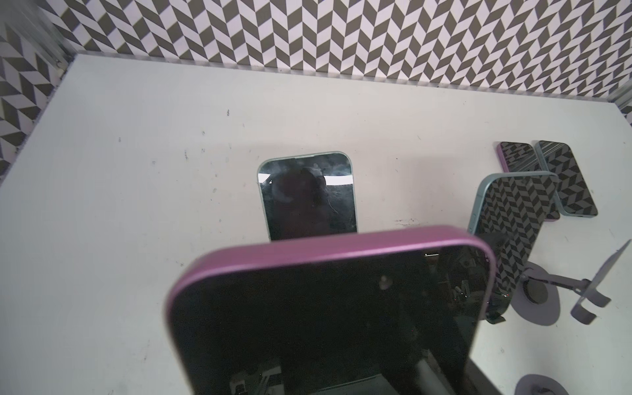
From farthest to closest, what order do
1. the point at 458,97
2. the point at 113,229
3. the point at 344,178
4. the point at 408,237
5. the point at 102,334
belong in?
the point at 458,97, the point at 113,229, the point at 102,334, the point at 344,178, the point at 408,237

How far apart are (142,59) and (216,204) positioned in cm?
30.1

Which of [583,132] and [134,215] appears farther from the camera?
[583,132]

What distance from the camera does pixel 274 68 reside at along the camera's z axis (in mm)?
440

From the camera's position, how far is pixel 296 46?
408mm

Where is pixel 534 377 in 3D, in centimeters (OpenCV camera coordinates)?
(24.2, 18.8, 27.3)

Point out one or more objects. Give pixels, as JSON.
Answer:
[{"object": "purple-edged phone", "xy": [325, 308]}]

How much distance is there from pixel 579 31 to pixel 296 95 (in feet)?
1.758

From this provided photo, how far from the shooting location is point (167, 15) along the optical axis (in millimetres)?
357

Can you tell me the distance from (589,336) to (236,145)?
0.572 meters

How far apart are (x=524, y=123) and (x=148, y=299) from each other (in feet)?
2.264

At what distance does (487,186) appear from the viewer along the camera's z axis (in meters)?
0.178

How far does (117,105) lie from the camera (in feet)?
1.106

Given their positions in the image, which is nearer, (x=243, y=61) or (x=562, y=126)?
(x=243, y=61)

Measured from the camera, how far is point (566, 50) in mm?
440

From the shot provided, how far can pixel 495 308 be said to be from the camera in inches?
9.40

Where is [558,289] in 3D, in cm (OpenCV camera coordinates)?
(32.6, 10.2, 32.8)

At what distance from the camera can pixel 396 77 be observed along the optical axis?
0.473m
